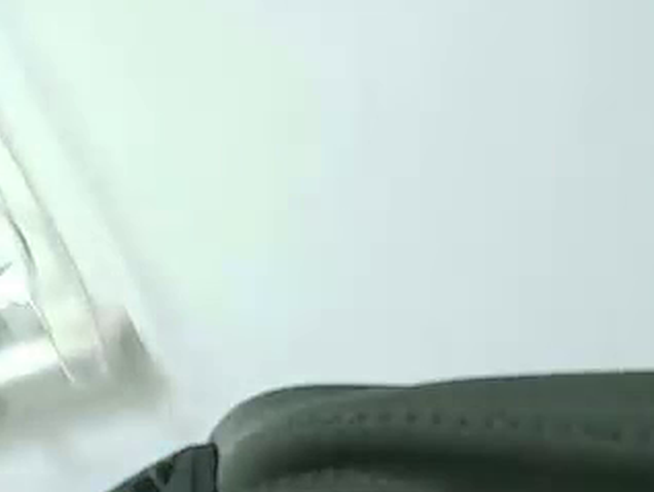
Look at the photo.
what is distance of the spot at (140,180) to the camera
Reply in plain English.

In this image, the depth of the spot at (140,180) is roughly 65.2 cm.

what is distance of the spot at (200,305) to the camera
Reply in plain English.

In this image, the depth of the spot at (200,305) is roughly 68.1 cm.

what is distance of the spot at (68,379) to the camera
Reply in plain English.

In this image, the depth of the spot at (68,379) is roughly 73.6 cm.

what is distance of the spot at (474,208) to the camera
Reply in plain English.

In this image, the depth of the spot at (474,208) is roughly 60.7 cm.

